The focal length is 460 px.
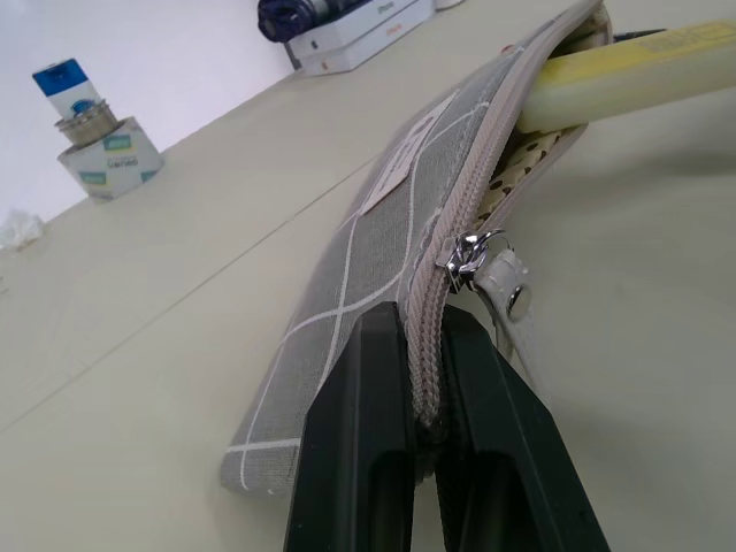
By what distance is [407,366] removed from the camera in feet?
0.231

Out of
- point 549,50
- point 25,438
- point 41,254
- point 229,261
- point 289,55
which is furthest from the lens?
point 289,55

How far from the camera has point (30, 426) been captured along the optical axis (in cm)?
22.1

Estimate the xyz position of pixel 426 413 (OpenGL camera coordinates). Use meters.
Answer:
(0.009, -0.020, -0.068)

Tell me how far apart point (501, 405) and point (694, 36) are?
0.145m

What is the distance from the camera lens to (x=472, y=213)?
0.094 m

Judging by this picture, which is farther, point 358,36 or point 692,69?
point 358,36

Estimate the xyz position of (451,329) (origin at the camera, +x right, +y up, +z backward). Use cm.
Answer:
(1.4, -0.9, -7.5)

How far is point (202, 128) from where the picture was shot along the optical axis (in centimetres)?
60.0

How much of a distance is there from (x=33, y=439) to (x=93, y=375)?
0.123 ft

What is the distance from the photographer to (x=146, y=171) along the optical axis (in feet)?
1.622

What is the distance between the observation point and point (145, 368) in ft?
0.728

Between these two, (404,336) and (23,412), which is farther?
(23,412)

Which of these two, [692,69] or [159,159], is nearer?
[692,69]

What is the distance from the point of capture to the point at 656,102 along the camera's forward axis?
0.143 meters

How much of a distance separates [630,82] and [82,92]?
0.497 meters

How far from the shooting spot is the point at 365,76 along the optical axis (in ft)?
1.621

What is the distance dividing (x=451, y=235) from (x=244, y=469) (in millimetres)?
100

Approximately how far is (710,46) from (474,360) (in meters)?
0.135

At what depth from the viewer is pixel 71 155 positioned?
0.464 meters

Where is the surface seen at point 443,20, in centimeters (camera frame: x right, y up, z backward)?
(9.4, 31.8, -55.8)

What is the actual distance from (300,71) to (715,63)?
58.8 cm

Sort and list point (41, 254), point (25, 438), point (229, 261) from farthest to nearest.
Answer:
point (41, 254) > point (229, 261) > point (25, 438)
